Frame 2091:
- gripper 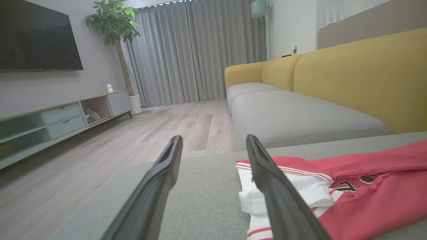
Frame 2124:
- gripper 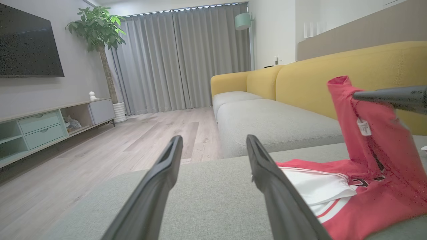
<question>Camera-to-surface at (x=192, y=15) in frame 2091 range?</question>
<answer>Around 3.16 meters.</answer>
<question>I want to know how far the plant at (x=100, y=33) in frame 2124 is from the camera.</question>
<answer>2.48 meters.</answer>
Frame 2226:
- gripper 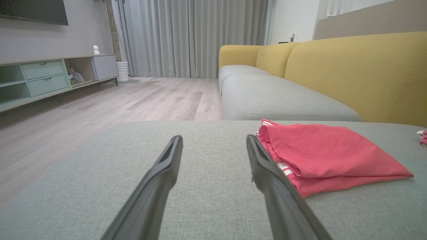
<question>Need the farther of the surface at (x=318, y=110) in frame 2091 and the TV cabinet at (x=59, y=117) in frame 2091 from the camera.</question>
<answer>The TV cabinet at (x=59, y=117) in frame 2091 sits farther back.</answer>
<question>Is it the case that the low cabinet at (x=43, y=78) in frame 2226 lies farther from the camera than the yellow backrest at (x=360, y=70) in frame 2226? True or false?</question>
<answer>True.</answer>
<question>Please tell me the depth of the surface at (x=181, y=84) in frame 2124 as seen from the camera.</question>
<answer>Somewhere near 3.51 meters.</answer>
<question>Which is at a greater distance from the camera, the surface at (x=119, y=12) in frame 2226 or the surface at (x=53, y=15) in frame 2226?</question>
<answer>The surface at (x=119, y=12) in frame 2226, I'd say.</answer>
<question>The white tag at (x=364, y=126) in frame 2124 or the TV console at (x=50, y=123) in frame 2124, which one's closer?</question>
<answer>The white tag sits closer.</answer>
